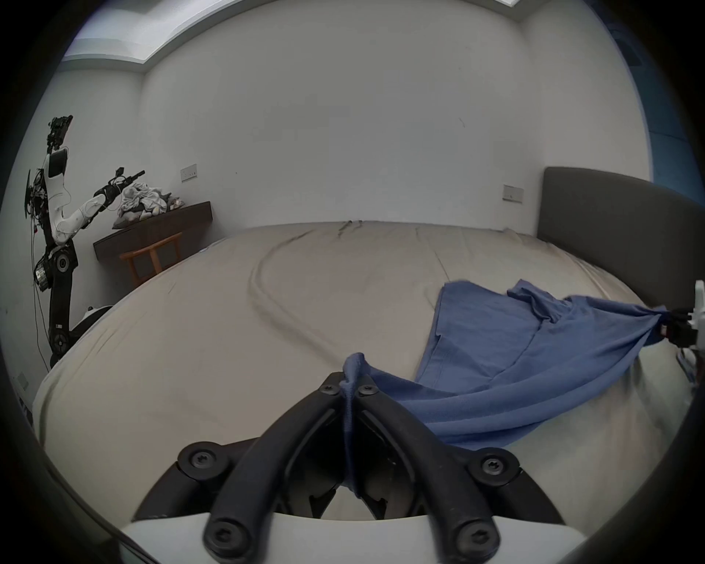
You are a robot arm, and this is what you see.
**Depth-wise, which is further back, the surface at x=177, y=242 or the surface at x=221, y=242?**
The surface at x=177, y=242.

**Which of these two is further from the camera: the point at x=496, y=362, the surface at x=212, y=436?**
The point at x=496, y=362.

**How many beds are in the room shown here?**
There is one bed in view.

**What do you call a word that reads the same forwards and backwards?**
It is called a palindrome.

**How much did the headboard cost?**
I can't tell its price from the photo.

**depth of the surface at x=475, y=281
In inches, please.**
18.7 inches.

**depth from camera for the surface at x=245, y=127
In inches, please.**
36.5 inches.

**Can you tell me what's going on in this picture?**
A robot gripper holds one part of a blue cloth over a bed with a pale sheet, while another gripper at the right holds the cloth too and a robot arm stands at the left.

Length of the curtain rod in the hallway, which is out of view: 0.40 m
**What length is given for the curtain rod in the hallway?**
The length given is 0.40 m.

